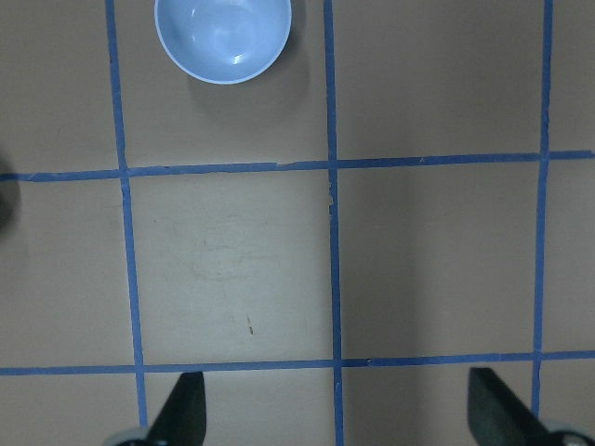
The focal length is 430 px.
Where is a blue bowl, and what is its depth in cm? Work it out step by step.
Location: (221, 41)
Endpoints: (161, 41), (285, 41)
Span in the image = 285 − 161 = 124 px
Physical span ≈ 12.7 cm
Distance from the camera = focal length × physical span / span in the image = 430 × 12.7 / 124 = 44.0 cm
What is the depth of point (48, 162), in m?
0.50
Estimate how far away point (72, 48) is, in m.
0.48
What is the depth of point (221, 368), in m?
0.53
